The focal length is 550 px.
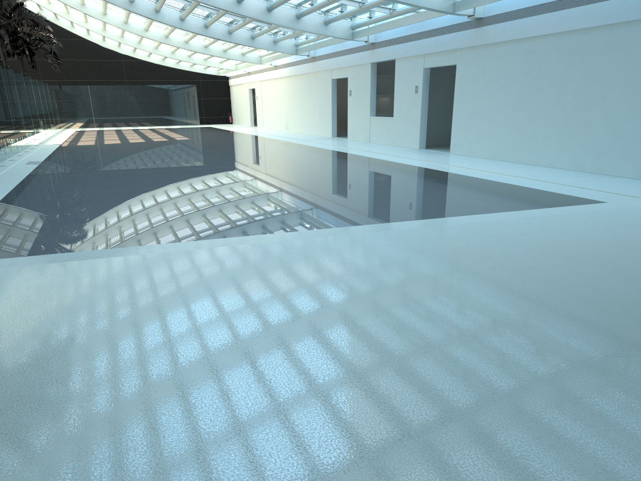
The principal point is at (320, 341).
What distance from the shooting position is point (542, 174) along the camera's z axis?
10.9m

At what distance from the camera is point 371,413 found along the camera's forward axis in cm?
263

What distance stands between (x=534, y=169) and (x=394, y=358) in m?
10.2

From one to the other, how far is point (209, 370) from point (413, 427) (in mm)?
1220

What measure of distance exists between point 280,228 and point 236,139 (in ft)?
61.0

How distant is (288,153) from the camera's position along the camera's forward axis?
54.9 ft

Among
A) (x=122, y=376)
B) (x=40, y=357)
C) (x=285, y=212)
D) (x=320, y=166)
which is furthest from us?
(x=320, y=166)

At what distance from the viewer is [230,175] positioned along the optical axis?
11.8 meters

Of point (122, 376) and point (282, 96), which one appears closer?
point (122, 376)

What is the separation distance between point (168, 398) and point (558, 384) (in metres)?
2.03

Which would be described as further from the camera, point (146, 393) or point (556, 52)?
point (556, 52)

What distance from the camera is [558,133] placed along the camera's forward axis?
38.1 ft

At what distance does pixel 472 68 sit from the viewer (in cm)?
1395

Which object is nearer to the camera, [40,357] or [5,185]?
[40,357]

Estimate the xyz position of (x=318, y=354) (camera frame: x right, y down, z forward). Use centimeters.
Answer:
(-1, 7, 326)

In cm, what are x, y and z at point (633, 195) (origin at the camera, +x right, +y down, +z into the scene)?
(480, -224, 836)

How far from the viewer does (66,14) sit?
30.0 m

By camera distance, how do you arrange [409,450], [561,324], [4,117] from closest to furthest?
[409,450] < [561,324] < [4,117]

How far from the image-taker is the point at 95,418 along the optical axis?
2621mm

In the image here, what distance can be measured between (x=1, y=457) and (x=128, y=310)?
5.96 feet

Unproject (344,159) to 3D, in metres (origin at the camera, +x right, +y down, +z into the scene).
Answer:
(0.65, -4.96, 14.82)

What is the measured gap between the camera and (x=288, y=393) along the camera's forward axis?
9.27 ft

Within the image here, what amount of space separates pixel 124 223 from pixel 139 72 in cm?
3651
